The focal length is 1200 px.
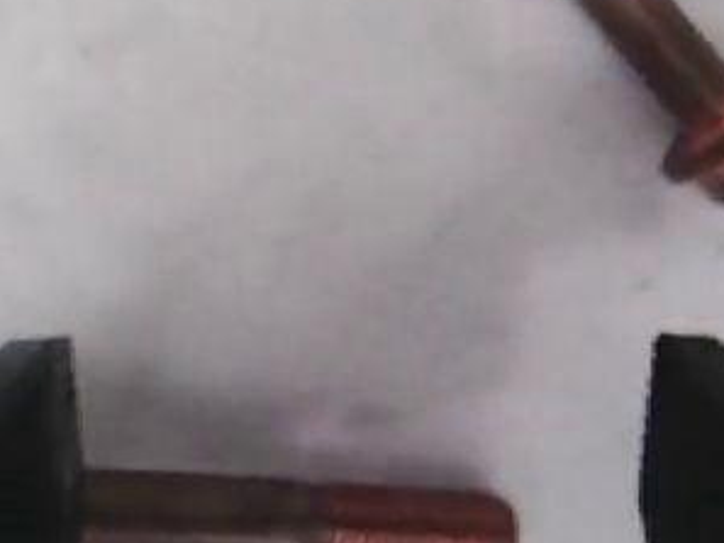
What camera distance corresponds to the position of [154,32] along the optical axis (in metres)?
0.142

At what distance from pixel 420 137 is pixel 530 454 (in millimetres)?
43

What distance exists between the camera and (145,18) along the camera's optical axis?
14.1cm

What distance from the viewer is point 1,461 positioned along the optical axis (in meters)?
0.098

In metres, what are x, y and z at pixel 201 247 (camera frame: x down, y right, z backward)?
(-0.003, -0.019, -0.146)

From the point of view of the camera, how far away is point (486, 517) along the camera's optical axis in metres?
0.155

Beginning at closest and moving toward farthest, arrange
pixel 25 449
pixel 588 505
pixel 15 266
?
pixel 25 449 → pixel 15 266 → pixel 588 505

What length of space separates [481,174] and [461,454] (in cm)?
3.6

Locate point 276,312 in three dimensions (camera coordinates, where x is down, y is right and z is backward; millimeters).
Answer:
(5, -10, -150)

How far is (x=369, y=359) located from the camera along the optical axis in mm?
153

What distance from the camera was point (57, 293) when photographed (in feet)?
0.468

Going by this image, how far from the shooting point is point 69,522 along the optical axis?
11.8 cm

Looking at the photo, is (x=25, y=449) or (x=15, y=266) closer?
(x=25, y=449)

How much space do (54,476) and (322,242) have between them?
4.9 centimetres

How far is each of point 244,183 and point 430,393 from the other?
0.117 feet

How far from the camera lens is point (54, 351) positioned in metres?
0.113

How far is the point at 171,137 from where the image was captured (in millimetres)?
144

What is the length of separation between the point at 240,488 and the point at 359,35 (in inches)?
2.20

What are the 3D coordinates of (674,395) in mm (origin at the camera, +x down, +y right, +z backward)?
(11, 28, -112)

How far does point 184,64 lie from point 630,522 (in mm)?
83

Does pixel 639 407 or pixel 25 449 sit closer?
pixel 25 449

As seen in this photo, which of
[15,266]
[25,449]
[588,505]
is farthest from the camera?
[588,505]

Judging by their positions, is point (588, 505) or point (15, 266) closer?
point (15, 266)
